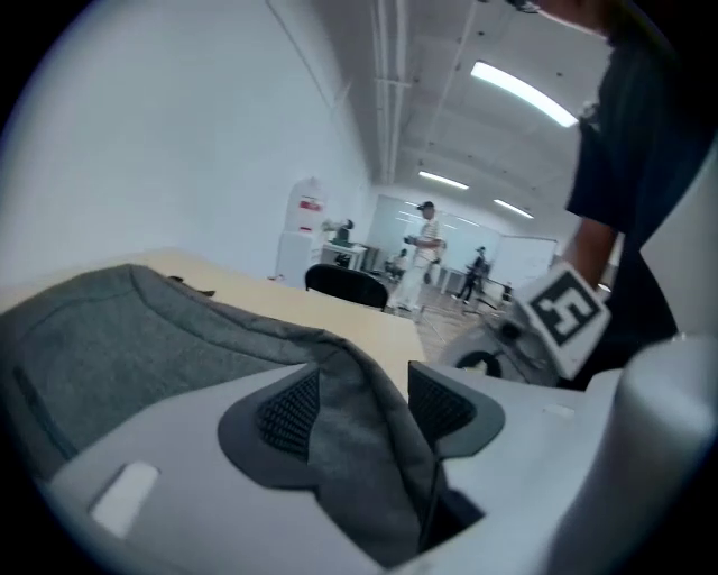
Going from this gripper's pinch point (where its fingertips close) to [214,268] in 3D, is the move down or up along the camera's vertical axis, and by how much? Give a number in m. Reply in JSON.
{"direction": "up", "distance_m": 0.101}

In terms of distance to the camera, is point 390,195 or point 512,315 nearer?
point 512,315

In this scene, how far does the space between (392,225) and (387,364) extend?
4322 millimetres

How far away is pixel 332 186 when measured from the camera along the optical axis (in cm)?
201.1

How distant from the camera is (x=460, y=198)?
372.4cm

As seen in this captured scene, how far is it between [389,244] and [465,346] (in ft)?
14.106

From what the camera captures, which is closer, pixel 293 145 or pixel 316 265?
pixel 316 265

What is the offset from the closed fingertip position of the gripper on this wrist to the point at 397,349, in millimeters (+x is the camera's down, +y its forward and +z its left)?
(71, 191, -61)

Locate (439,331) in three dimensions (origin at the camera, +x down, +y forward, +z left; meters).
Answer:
(0.619, 2.007, -1.005)

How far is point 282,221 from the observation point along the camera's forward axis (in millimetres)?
1264

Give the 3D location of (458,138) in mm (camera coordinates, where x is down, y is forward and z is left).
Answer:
(-2740, 2328, -1837)

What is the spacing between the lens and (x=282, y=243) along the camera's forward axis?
1289mm

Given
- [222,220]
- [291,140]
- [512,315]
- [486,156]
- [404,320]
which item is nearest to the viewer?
[512,315]

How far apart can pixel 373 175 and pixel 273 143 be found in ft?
12.498

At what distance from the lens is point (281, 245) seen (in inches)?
50.88

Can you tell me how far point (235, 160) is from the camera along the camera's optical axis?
2.088ft

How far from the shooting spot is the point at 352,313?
408 mm

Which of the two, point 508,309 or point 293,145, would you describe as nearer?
point 508,309

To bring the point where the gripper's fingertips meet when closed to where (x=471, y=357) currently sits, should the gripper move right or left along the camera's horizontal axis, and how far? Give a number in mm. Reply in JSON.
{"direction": "right", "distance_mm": 104}

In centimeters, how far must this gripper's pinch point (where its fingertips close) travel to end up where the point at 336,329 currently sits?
22.8

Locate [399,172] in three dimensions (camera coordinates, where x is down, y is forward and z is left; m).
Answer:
(-2.915, 3.891, -1.022)

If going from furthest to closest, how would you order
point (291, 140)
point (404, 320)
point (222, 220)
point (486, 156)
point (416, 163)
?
1. point (416, 163)
2. point (486, 156)
3. point (291, 140)
4. point (222, 220)
5. point (404, 320)

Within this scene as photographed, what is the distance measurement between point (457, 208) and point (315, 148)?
152.36 inches

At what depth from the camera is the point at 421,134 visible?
2.631 meters

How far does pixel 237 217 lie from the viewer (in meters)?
0.814

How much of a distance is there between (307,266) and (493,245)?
4642 millimetres

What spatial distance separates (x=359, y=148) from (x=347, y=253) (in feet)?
6.597
